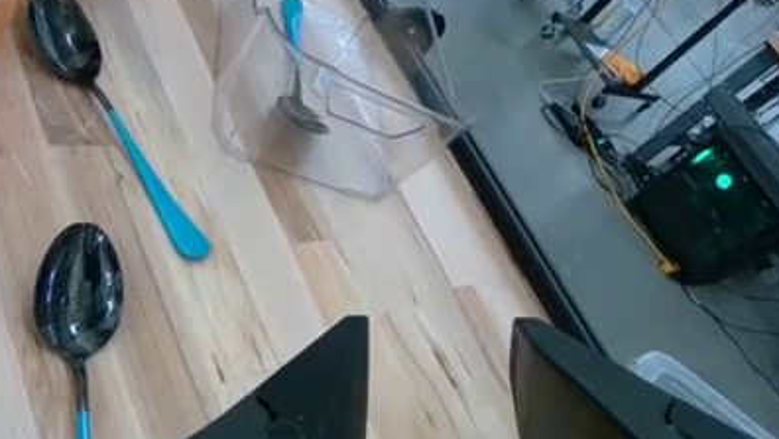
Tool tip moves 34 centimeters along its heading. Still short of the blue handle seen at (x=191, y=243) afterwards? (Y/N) N
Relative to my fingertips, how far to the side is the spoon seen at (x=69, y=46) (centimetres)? Left: 20.7 centimeters
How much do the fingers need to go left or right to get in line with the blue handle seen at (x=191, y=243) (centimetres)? Left: 12.6 centimeters
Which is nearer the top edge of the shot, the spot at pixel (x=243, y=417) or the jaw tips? The jaw tips
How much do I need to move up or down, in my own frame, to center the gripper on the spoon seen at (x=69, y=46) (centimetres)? Up: 2.6 centimeters
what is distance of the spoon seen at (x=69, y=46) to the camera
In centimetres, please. 39.8 centimeters
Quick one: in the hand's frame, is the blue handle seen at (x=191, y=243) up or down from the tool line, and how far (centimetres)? Down: 8.4 centimeters
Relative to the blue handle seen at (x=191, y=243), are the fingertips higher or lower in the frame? Lower
